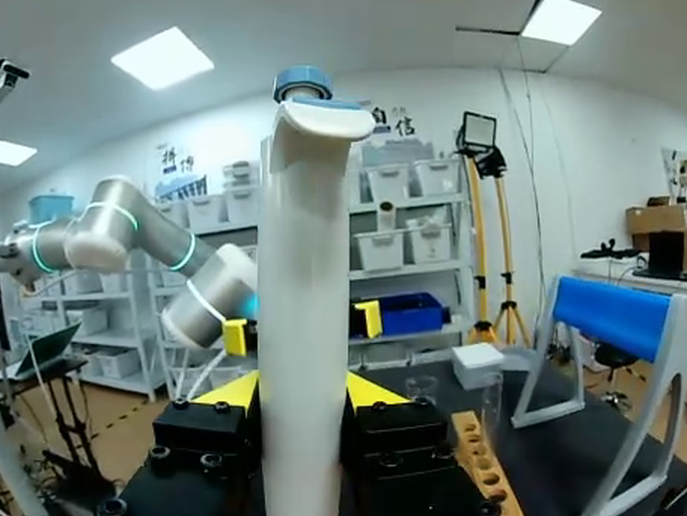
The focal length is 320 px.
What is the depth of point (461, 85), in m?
2.264
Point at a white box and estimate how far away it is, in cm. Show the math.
Pixel: (381, 249)
Opposite edges: (360, 253), (402, 248)
Apparent size = sqrt((402 - 360)^2 + (253 - 248)^2) = 42 px
True size: about 26.0 cm
Distance from the camera = focal length * true size / apparent size = 320 * 26.0 / 42 = 198.1 cm
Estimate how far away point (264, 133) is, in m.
2.632
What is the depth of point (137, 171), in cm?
290.3
